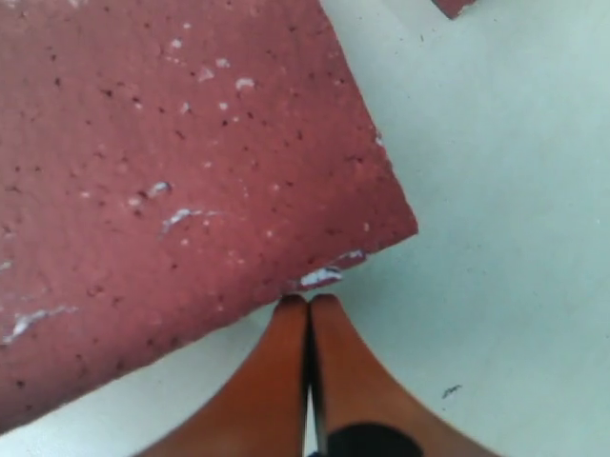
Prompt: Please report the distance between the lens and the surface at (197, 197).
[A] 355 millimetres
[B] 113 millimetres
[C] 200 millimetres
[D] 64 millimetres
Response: [B] 113 millimetres

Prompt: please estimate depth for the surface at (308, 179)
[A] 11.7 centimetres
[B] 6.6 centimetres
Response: [A] 11.7 centimetres

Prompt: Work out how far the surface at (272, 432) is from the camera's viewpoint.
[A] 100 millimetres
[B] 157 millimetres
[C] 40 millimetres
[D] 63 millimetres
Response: [D] 63 millimetres

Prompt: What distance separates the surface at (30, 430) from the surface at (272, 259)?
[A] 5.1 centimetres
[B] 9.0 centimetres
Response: [B] 9.0 centimetres

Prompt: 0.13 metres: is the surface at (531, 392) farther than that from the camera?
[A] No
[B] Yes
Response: [B] Yes

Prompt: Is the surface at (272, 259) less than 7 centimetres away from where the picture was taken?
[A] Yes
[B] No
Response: [B] No

